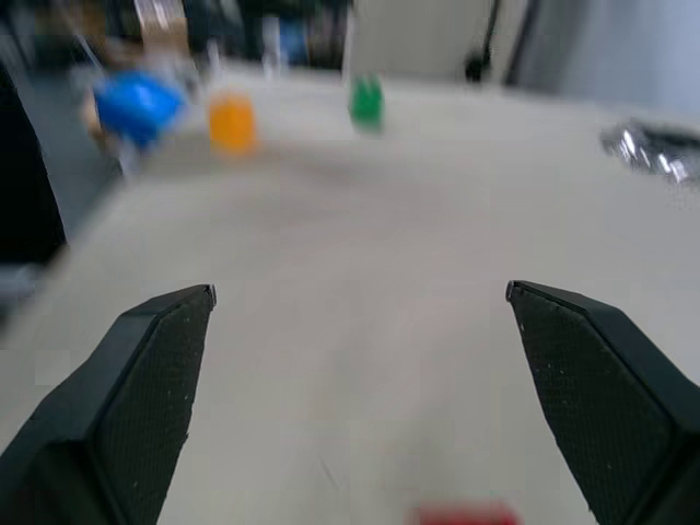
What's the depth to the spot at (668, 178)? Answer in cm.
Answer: 46.1 cm
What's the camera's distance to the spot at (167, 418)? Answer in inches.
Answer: 2.9 in
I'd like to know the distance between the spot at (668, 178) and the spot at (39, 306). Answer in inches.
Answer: 22.7 in
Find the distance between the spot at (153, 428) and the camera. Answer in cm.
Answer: 6.8 cm
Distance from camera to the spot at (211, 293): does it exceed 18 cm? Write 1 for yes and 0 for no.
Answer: 0
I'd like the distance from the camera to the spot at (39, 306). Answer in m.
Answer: 0.228 m
